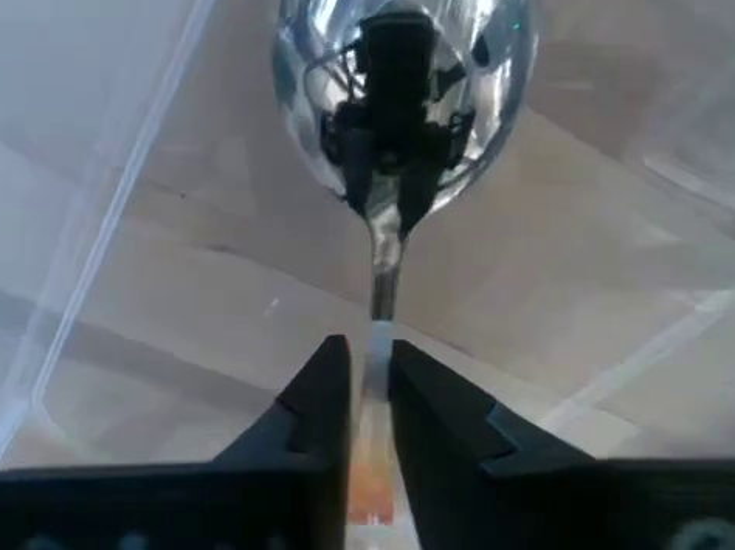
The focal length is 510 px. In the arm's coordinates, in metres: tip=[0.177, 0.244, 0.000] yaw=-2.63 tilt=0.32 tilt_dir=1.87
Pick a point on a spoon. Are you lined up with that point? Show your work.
Spoon: pixel (403, 64)
Going straight down, the gripper lands at: (380, 326)
Gap right in the image ~ 0.000 m
Gap up in the image ~ 0.061 m
Image right, in the arm's axes = (cos(yaw), sin(yaw)) = (cos(-2.63), sin(-2.63)) = (-0.872, -0.490)
Image up, in the arm's axes = (-sin(yaw), cos(yaw)) = (0.490, -0.872)
Move = gap right * image right + gap up * image up = 0.000 * (-0.872, -0.490) + 0.061 * (0.490, -0.872) = (0.030, -0.053) m
Target = tip + move = (0.177, 0.244) + (0.030, -0.053) = (0.207, 0.191) m
Length of the move = sqrt(0.030**2 + (-0.053)**2) = 0.061 m
Lined up (within 0.02 m)? 0.061 >= 0.02, so no
